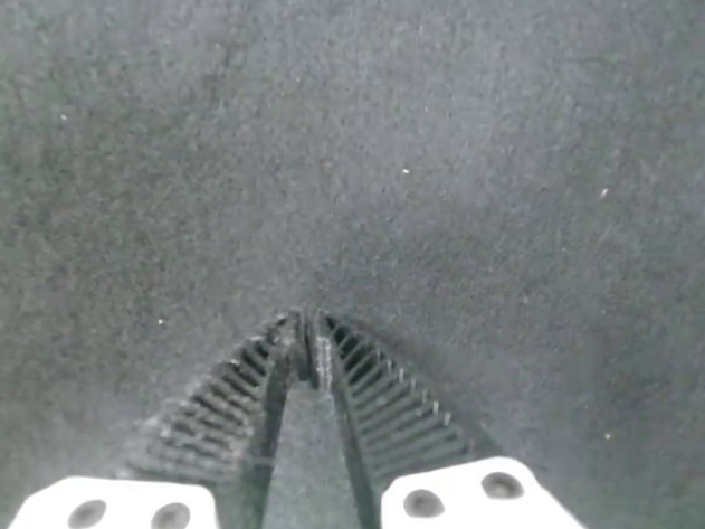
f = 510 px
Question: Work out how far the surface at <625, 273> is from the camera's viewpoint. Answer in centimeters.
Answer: ~12.9cm

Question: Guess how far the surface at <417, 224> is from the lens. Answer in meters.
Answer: ~0.124m

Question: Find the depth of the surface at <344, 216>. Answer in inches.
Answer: ~4.9in

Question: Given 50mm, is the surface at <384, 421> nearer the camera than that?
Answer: no

